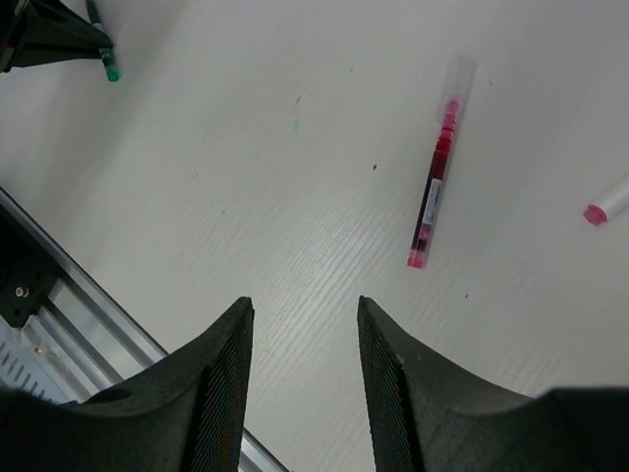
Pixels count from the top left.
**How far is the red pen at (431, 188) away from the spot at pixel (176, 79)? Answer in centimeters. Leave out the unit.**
23.5

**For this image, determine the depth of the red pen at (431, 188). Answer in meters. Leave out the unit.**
0.293

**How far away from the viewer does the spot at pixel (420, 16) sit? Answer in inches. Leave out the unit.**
12.5

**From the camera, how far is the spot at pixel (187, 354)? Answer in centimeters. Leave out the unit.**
9.6

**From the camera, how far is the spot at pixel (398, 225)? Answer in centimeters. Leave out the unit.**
30.4

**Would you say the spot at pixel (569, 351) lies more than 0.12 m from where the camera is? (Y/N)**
Y.

